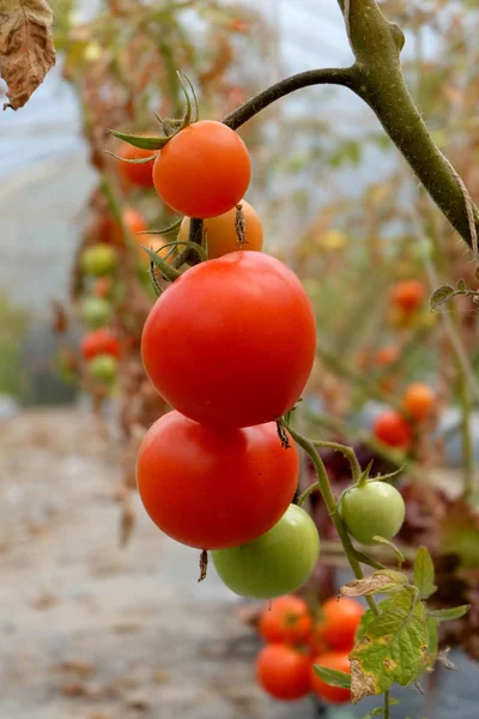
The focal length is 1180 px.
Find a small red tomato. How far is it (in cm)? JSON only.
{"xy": [214, 481], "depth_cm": 40.6}
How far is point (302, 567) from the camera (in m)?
0.44
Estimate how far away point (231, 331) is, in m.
0.38
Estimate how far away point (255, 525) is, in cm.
41.3
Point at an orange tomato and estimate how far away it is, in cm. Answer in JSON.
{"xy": [202, 170], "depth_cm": 38.7}
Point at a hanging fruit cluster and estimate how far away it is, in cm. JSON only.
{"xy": [225, 369], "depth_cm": 38.0}
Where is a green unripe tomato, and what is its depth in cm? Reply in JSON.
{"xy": [272, 559], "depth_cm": 43.4}
